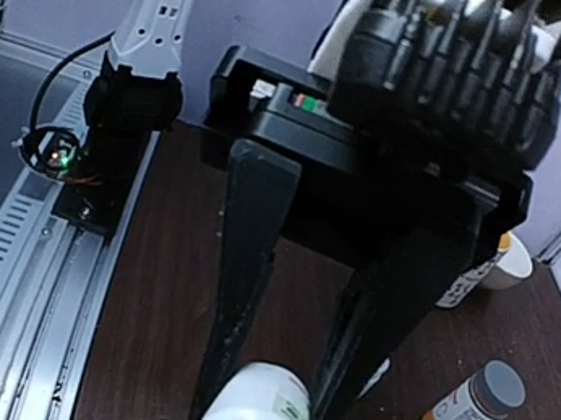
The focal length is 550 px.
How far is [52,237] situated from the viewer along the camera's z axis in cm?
50.0

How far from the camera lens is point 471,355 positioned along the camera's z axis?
2.095 ft

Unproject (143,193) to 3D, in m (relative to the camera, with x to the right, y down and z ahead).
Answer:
(-0.153, -0.019, 0.602)

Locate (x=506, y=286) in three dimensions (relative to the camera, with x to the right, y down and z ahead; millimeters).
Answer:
(318, 105, 725)

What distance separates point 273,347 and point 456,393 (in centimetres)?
18.4

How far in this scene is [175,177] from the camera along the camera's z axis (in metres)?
0.65

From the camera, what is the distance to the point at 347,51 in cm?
8.1

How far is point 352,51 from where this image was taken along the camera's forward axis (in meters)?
0.08

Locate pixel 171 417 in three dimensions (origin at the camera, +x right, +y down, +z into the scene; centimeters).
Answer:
(-9.1, 16.9, 42.4)

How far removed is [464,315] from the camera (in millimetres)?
694

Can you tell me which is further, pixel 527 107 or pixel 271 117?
pixel 271 117

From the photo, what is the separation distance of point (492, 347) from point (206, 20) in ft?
1.89

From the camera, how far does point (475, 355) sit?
0.64 m

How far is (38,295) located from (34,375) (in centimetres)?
7.9

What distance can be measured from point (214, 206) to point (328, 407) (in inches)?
19.94

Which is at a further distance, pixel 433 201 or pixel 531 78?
pixel 433 201

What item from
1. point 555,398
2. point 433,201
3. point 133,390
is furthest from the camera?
point 555,398

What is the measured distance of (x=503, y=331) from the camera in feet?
2.31

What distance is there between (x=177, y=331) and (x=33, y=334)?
0.13m

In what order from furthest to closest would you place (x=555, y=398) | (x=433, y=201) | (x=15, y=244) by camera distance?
1. (x=555, y=398)
2. (x=15, y=244)
3. (x=433, y=201)

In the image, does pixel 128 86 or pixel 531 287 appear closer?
pixel 128 86

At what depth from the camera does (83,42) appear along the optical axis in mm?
716

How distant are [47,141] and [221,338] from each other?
0.53 metres
